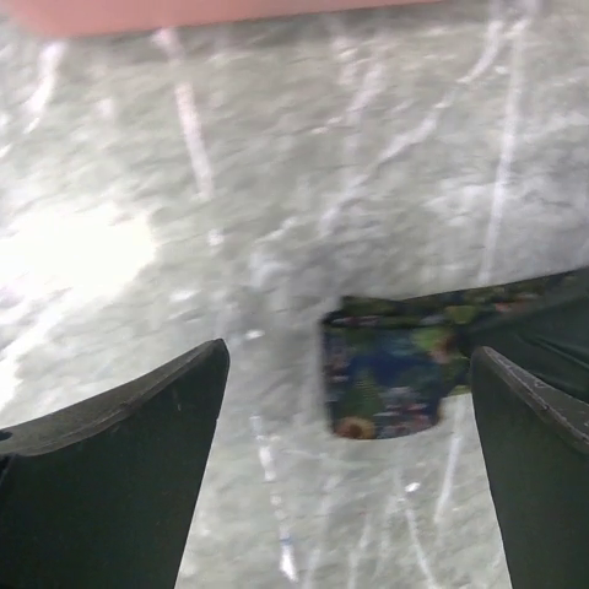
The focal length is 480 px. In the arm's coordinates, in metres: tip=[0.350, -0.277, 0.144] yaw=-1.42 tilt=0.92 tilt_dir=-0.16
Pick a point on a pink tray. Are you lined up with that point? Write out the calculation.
Pink tray: at (47, 17)
Spot straight below the gripper: (270, 324)
Gap right in the picture: about -0.105 m
Gap up in the picture: about 0.144 m
Picture right, in the arm's axes = (cos(yaw), sin(yaw)) = (cos(-1.42), sin(-1.42)) = (0.150, -0.989)
Picture up, in the arm's axes = (-sin(yaw), cos(yaw)) = (0.989, 0.150)
Move = gap right * picture right + gap up * picture up = -0.105 * (0.150, -0.989) + 0.144 * (0.989, 0.150) = (0.127, 0.125) m
Goal = tip + move = (0.350, -0.277) + (0.127, 0.125) = (0.477, -0.152) m
Distance to move = sqrt(0.127^2 + 0.125^2) = 0.178 m
Lined up (within 0.02 m)? 0.178 >= 0.02, so no
